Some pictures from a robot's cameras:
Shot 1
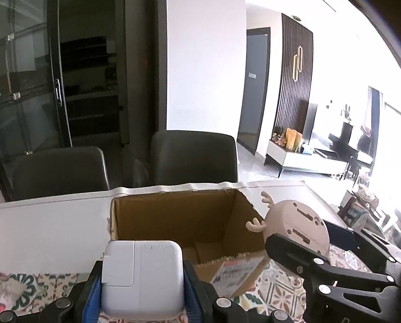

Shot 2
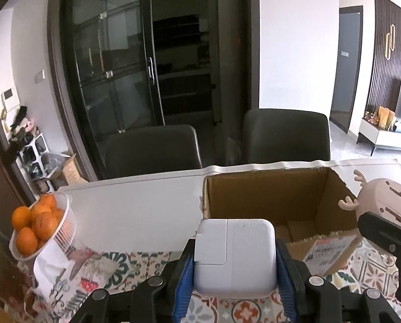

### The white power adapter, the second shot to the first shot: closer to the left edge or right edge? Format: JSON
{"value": "left edge"}

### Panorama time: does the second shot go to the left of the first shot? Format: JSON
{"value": "yes"}

